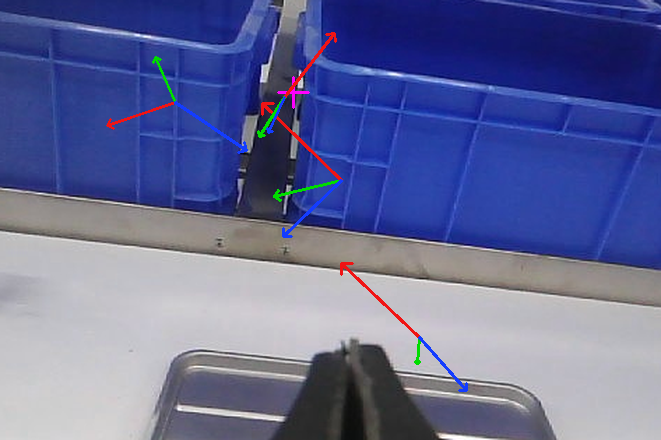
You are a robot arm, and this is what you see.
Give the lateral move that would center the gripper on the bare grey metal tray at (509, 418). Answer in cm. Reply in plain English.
Looks like 10.4 centimeters right.
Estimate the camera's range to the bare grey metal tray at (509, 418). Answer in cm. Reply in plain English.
43.8 centimeters from the camera.
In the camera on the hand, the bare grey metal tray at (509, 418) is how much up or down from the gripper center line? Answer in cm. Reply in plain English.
Moving 20.5 centimeters down aligns it.
